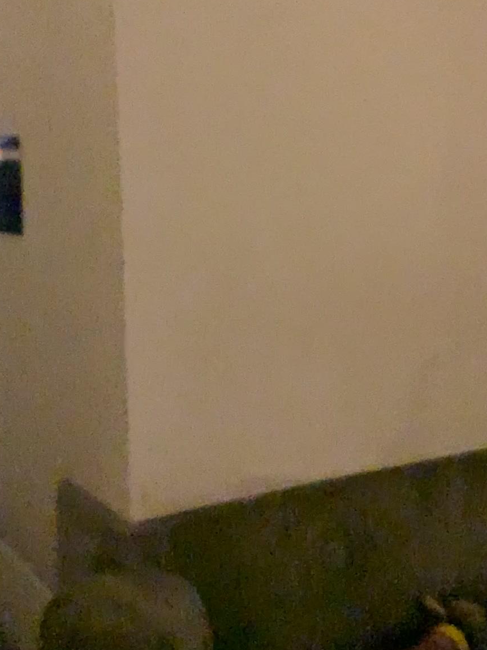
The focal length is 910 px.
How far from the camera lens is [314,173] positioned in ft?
7.36

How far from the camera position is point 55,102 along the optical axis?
2.34 metres

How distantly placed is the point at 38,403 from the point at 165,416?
2.06ft

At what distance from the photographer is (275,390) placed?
2294 millimetres

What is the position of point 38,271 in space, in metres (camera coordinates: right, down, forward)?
(-0.57, -0.15, 2.56)

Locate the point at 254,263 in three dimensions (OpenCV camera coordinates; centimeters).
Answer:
(3, -15, 221)

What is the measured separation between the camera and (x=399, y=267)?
240cm

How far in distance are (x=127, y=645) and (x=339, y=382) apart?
0.82 m

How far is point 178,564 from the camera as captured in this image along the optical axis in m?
2.22

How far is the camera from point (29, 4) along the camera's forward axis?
7.91 feet

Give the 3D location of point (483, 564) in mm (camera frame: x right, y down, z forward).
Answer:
(688, 683, 2661)

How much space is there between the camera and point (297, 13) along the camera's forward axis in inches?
84.2

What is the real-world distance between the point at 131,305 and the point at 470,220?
1.00m

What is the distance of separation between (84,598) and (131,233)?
791 mm

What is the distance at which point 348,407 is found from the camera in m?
2.40

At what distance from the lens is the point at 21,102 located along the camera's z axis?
2.55 metres

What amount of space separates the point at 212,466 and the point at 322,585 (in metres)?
0.46
